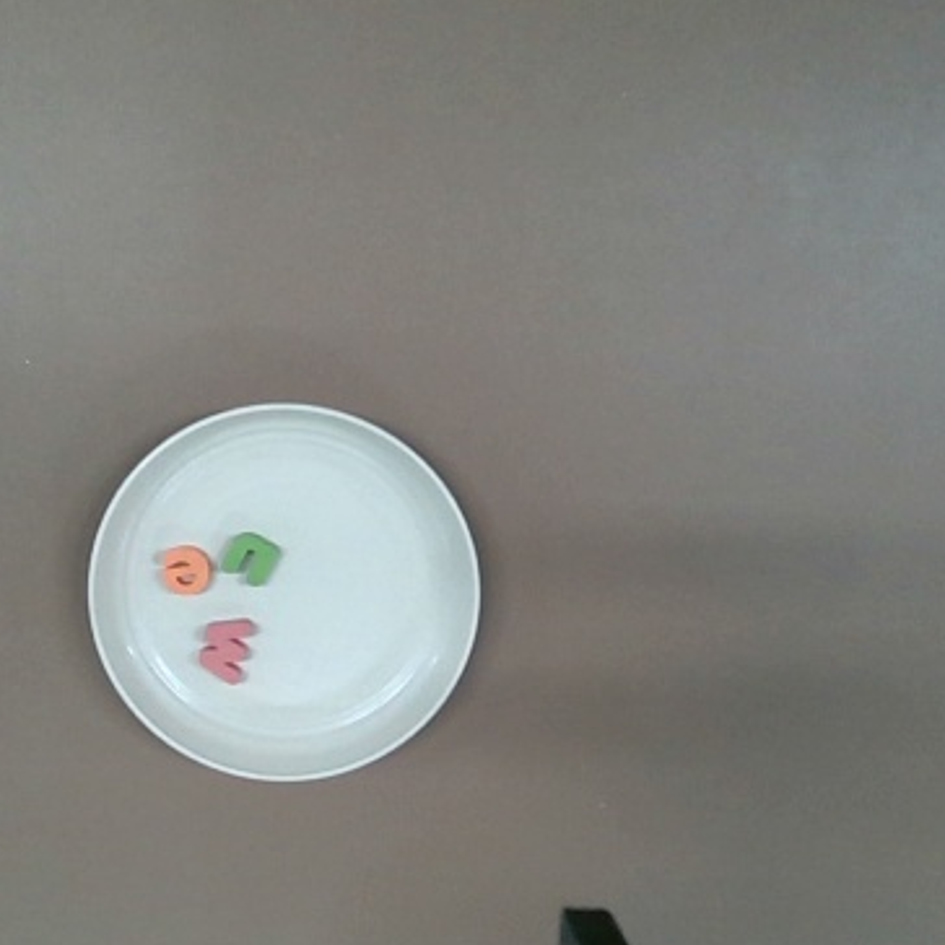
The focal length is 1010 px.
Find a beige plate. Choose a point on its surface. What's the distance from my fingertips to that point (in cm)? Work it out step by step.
Where the fingertips would meet: at (272, 930), depth ≈ 16.4 cm
Beige plate: at (359, 707), depth ≈ 54.2 cm
Ahead = object depth - fingertip depth = 54.2 - 16.4 = 37.8 cm
Right of the fingertips ≈ 2.2 cm
Down from the fingertips ≈ 1.7 cm
Distance = √(ahead² + right² + down²) = √(37.8² + 2.2² + 1.7²) = 37.9 cm
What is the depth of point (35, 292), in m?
0.498
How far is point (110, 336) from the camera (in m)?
0.503
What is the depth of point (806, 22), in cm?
47.3
